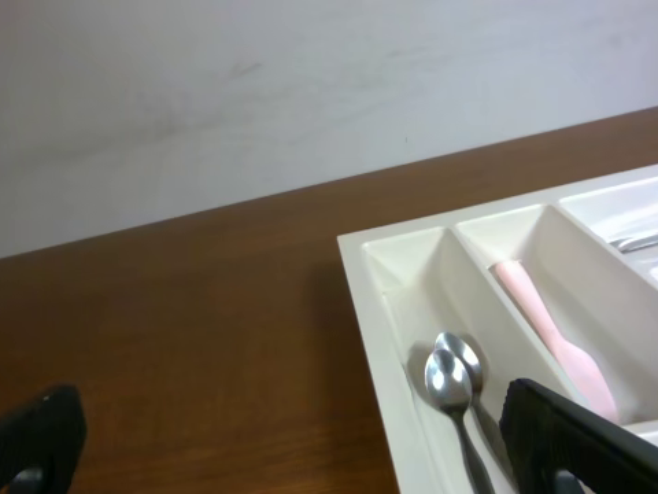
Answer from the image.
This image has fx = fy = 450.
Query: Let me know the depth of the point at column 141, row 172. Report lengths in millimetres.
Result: Around 583 millimetres.
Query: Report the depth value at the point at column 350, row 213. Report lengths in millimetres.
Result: It's roughly 522 millimetres from the lens.
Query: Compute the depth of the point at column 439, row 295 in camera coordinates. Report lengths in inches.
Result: About 14.5 inches from the camera.
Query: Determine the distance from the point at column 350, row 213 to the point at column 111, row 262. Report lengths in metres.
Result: My estimate is 0.303 metres.
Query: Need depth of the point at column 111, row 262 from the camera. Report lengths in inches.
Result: 21.2 inches.
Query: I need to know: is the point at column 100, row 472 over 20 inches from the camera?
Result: No
